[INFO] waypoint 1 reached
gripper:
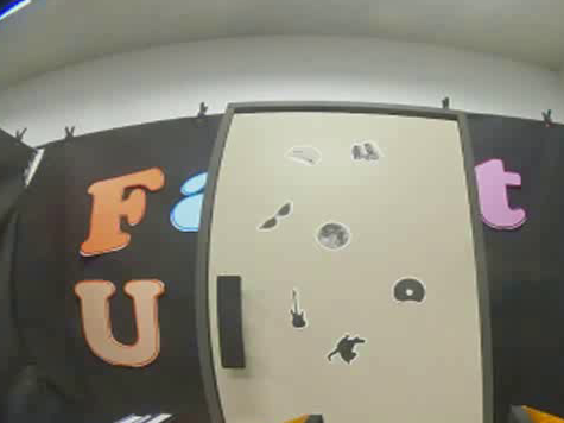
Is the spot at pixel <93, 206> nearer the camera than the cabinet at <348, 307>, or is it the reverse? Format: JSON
{"answer": "cabinet at <348, 307>"}

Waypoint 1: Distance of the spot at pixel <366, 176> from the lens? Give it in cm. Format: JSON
{"answer_cm": 55.2}

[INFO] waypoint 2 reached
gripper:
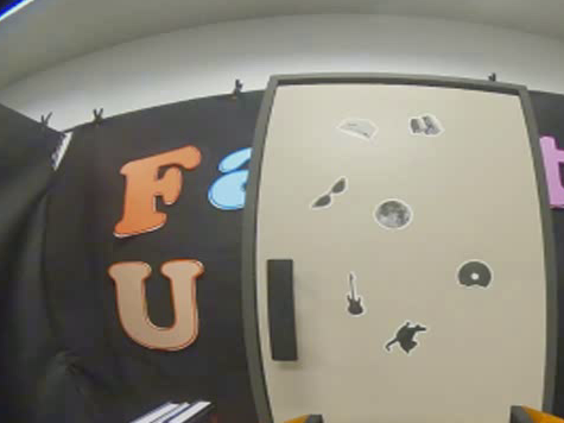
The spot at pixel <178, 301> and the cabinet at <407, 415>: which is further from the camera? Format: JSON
{"answer": "spot at pixel <178, 301>"}

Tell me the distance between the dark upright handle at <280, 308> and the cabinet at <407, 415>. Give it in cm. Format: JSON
{"answer_cm": 21.7}

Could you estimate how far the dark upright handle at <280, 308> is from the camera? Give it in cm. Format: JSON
{"answer_cm": 44.1}

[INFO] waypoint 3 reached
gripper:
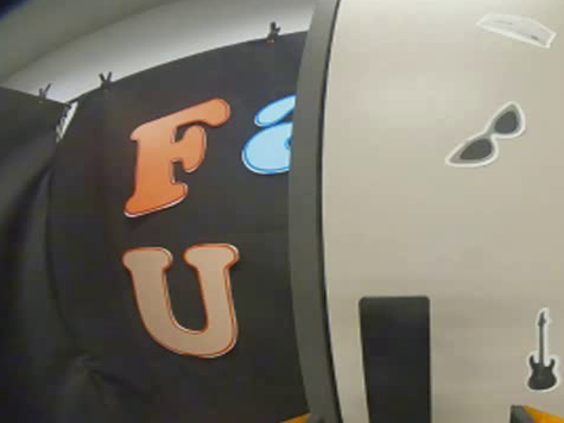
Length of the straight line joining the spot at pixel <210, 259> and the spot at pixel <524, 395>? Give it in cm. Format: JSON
{"answer_cm": 70.4}

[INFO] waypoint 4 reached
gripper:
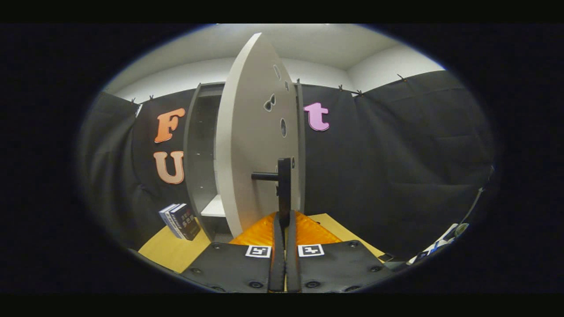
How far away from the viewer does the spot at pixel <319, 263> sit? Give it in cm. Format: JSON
{"answer_cm": 5.2}

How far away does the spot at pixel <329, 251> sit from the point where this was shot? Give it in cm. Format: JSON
{"answer_cm": 6.1}

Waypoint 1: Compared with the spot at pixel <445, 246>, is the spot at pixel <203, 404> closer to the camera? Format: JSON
{"answer": false}

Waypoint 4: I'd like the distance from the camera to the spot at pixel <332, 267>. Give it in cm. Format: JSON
{"answer_cm": 4.7}

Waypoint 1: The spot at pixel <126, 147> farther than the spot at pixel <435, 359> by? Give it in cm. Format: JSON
{"answer_cm": 86.5}

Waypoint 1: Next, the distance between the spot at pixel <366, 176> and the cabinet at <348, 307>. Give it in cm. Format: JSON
{"answer_cm": 21.4}

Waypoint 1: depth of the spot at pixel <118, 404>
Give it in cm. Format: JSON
{"answer_cm": 92.7}

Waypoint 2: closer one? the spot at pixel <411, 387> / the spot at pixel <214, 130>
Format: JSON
{"answer": "spot at pixel <411, 387>"}

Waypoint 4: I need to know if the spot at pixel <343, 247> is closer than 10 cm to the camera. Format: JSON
{"answer": true}

